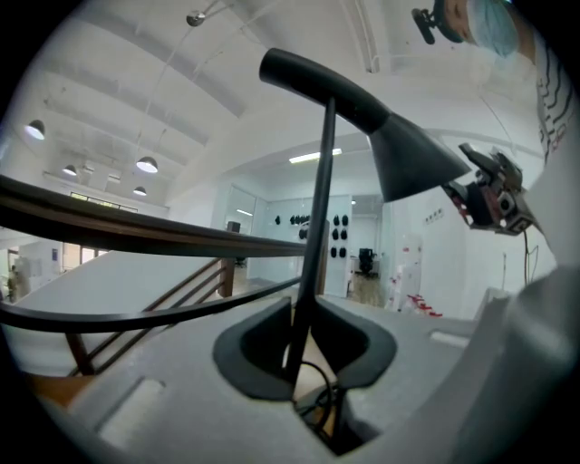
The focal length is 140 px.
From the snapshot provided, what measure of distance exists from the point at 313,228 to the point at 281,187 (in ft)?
13.857

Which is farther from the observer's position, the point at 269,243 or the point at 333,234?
the point at 333,234

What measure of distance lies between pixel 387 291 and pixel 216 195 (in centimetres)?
445.9

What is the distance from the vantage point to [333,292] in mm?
3057

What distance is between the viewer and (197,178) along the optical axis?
303.6 centimetres

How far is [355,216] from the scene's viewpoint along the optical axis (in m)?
4.510

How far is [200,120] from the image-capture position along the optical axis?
248.0 cm

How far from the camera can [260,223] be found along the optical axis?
4039 mm

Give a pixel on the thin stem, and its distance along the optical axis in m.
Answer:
[317, 209], 0.100 m

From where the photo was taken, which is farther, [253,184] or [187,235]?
[253,184]

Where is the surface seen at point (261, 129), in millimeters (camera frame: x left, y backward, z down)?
(618, -2094, -1816)

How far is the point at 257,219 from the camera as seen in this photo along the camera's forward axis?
13.008 ft

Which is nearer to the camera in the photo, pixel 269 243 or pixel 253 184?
pixel 269 243

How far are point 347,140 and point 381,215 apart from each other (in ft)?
11.804

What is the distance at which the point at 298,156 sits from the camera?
182.4 centimetres

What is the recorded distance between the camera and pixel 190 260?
4.716 feet

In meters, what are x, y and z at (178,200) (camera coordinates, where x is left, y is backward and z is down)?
(4.147, -3.928, -1.034)

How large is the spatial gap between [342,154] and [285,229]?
103.82 inches
